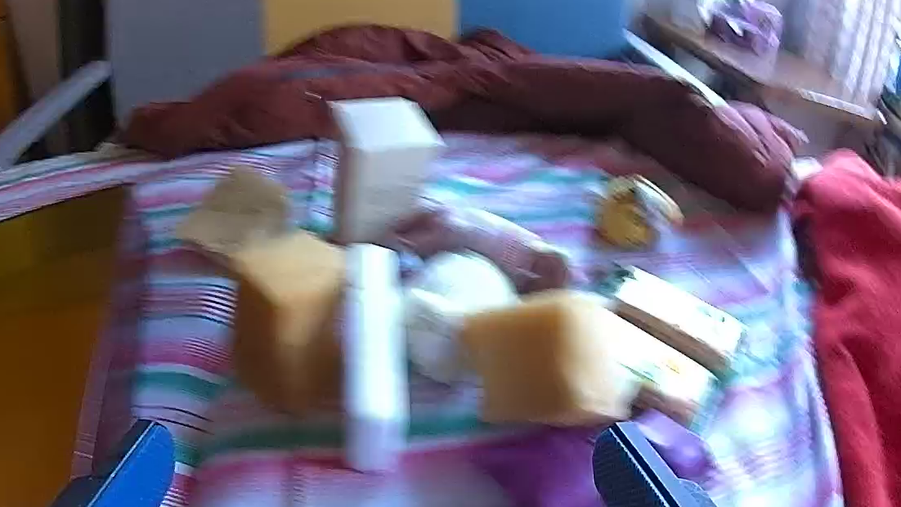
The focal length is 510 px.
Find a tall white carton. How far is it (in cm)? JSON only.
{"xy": [386, 169], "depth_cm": 29.0}
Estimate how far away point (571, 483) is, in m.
0.184
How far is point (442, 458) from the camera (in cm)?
22.0
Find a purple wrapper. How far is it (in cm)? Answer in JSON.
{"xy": [541, 472], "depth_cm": 19.7}
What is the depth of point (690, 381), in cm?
22.9
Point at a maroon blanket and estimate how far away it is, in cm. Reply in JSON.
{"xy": [468, 79], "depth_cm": 47.4}
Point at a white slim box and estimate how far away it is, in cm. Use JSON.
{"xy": [378, 357], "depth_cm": 20.3}
